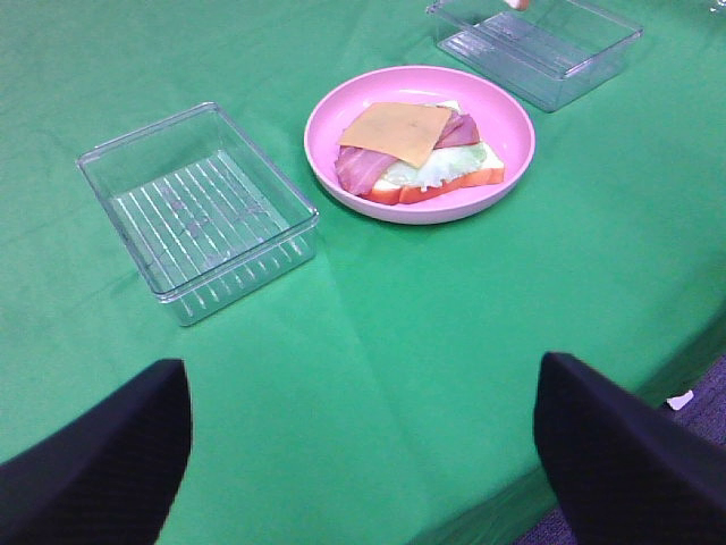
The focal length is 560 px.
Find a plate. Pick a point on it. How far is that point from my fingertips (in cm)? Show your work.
Where the fingertips would meet: pixel (360, 395), depth ≈ 12.1 cm
Plate: pixel (503, 119), depth ≈ 53.9 cm
Ahead = object depth - fingertip depth = 53.9 - 12.1 = 41.8 cm
Right of the fingertips ≈ 13.7 cm
Down from the fingertips ≈ -15.4 cm
Total distance = sqrt(ahead^2 + right^2 + down^2) = sqrt(41.8^2 + 13.7^2 + (-15.4)^2) = 46.6 cm
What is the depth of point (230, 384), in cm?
39.0
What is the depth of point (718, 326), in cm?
43.9
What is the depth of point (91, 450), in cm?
8.2
